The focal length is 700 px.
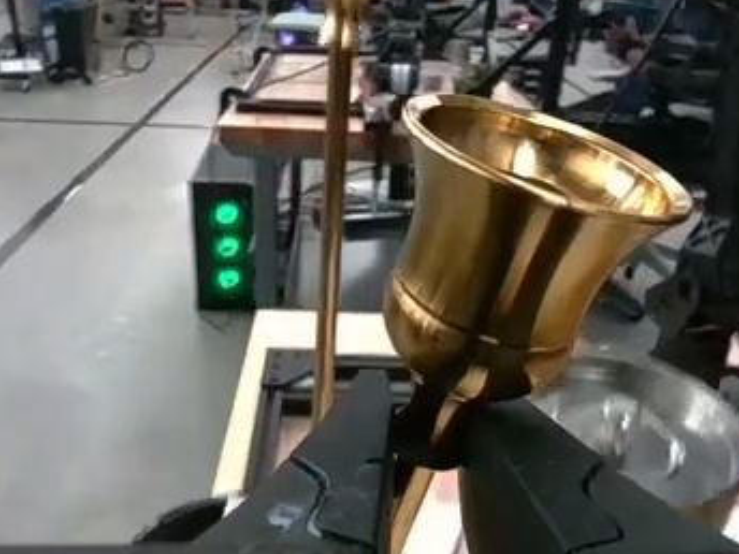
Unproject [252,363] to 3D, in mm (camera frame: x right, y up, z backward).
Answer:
(-110, -82, -648)

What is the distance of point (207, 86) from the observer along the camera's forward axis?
5.13 meters

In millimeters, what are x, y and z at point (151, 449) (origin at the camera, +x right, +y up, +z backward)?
(-552, -438, -1739)

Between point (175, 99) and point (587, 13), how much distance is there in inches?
130.55

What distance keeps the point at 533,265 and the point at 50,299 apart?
8.445 ft

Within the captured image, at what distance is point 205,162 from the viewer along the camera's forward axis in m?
2.45

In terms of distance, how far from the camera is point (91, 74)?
16.767ft

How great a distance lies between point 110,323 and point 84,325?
0.08m

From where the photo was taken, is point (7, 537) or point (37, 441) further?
point (37, 441)

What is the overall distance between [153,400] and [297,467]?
1964 mm

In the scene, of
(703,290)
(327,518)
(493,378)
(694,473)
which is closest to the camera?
(327,518)

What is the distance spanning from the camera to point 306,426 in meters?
0.58

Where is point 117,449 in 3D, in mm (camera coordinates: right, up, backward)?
(-637, -437, -1732)

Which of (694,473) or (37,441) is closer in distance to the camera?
(694,473)

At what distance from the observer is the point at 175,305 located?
7.839 ft

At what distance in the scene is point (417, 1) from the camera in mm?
1779

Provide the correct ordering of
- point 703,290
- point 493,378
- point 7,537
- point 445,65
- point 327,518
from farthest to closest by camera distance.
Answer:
1. point 445,65
2. point 7,537
3. point 703,290
4. point 493,378
5. point 327,518

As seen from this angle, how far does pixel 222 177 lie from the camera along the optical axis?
2.31 meters

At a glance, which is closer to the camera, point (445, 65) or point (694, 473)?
point (694, 473)

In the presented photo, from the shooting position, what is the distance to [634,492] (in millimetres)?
68

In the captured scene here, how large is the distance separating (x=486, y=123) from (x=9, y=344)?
2341 millimetres

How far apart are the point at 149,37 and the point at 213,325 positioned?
4089 millimetres

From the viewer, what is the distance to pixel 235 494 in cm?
46.9
